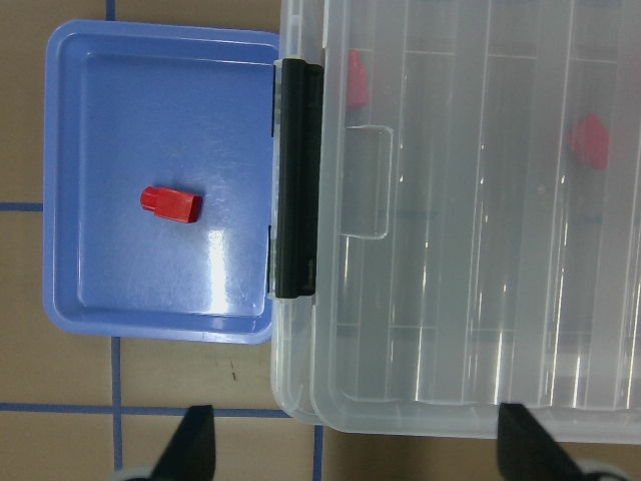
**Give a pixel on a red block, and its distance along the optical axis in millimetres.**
<171, 202>, 494 millimeters

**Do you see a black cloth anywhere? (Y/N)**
N.

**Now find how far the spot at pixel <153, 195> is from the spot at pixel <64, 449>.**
Around 326 millimeters, point to point.

